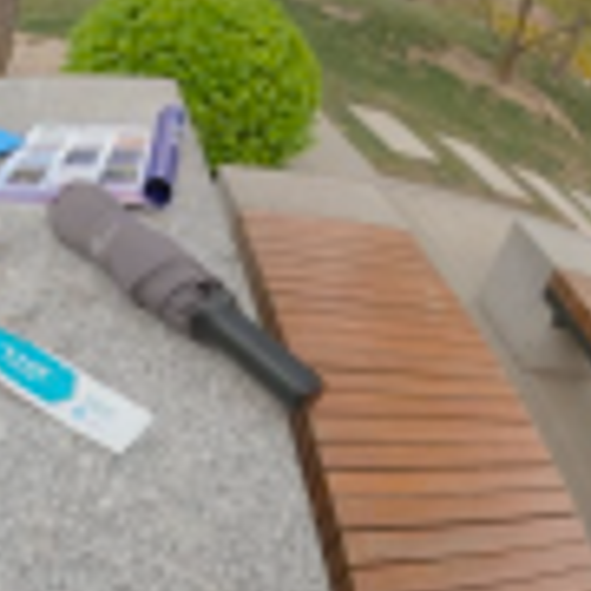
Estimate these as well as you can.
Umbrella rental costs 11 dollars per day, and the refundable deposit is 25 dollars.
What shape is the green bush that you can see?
The bush is rounded, like a ball.

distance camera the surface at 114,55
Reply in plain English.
Roughly 6.2 feet from the viewpoint.

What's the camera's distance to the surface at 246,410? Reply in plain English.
Estimated at 1.4 feet.

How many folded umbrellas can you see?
Just one.

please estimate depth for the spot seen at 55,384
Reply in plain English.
It's roughly 1.2 feet from the lens.

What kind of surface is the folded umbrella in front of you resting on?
It is resting on a speckled grey stone-like surface.

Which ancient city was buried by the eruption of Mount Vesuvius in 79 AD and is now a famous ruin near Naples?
Pompeii.

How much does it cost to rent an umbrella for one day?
Renting an umbrella costs 11 dollars per day.

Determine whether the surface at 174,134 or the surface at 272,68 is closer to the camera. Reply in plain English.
Looks like the surface at 174,134.

